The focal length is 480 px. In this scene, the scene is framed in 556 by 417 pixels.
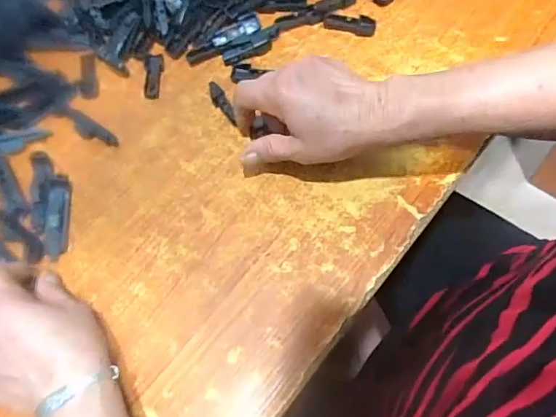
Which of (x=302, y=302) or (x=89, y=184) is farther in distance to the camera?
(x=89, y=184)

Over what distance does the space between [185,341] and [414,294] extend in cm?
29.2

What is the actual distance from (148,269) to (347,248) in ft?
0.544

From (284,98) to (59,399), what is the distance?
0.255 meters

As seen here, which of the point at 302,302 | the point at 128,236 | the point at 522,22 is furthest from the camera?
the point at 522,22

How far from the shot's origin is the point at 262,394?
1.164 ft

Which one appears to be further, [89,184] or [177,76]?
[177,76]

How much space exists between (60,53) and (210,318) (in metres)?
0.320

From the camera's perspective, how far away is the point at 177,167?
44.0 centimetres

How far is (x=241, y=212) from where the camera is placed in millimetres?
418

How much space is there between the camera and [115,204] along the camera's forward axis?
43.1 centimetres

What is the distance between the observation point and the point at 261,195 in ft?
1.388

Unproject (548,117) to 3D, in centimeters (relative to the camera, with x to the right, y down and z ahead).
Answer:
(18.1, -6.1, 32.4)

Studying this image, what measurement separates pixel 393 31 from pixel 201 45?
0.193m

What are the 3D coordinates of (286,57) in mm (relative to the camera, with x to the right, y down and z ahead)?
(8, -151, 481)

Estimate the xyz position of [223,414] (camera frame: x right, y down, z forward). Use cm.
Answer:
(-4.0, 15.0, 35.2)

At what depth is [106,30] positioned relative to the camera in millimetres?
494

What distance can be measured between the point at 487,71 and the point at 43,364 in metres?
0.358

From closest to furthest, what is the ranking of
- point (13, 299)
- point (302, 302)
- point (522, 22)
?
point (13, 299), point (302, 302), point (522, 22)

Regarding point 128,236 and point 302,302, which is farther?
point 128,236

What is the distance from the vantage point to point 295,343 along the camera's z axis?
1.207 ft

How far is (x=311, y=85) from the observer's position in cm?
36.2

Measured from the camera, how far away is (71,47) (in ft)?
1.633
